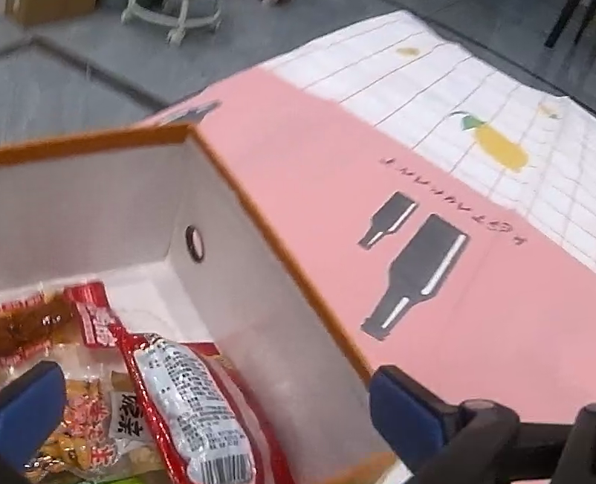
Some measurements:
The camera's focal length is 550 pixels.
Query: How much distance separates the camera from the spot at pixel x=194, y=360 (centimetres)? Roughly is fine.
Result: It's about 27 centimetres away.
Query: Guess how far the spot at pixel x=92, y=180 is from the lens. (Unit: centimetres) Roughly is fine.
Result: Looks like 30 centimetres.
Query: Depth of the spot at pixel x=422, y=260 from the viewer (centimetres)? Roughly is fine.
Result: It's about 46 centimetres away.
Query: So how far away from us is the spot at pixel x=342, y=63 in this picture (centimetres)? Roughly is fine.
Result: Approximately 71 centimetres.
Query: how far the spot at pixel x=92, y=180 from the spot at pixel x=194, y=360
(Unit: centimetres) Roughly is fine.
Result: approx 12 centimetres
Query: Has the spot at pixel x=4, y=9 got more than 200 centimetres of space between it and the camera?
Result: no
